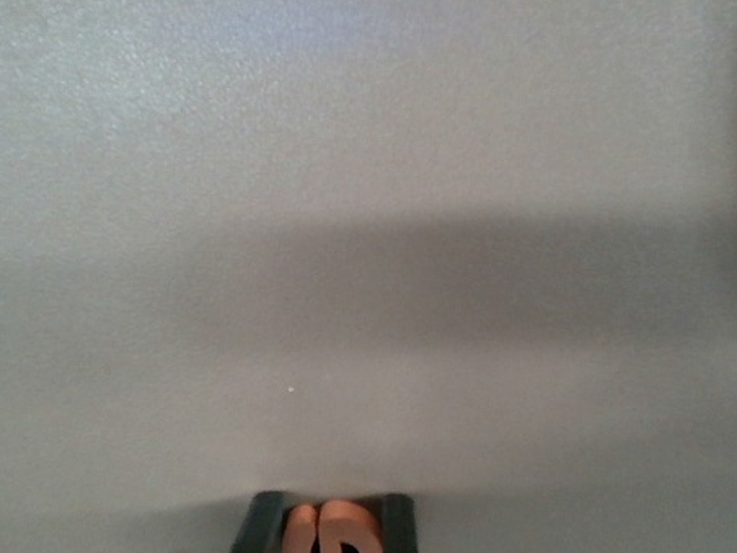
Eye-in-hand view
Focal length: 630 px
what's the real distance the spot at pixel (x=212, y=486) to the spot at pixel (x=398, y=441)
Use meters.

Best guess: 0.047 m.

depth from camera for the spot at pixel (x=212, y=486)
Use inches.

Around 6.1 in.

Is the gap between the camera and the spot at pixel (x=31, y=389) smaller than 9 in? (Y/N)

Y

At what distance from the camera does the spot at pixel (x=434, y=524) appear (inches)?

Maybe 6.1 in.

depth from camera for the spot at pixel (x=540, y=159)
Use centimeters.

Estimated at 14.0 cm.

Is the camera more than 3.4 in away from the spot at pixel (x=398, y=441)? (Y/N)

Y

